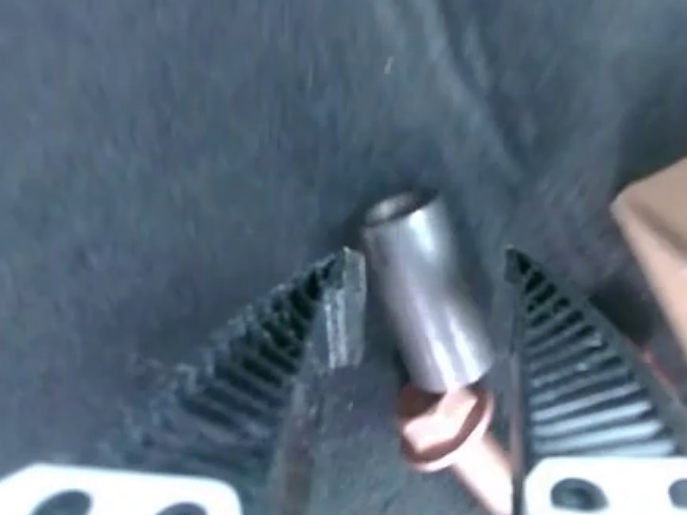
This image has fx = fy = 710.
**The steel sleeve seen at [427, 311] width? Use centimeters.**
1.6cm

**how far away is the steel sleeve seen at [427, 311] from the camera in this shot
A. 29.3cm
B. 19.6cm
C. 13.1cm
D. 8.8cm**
C

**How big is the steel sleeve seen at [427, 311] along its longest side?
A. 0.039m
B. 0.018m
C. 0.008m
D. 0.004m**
A

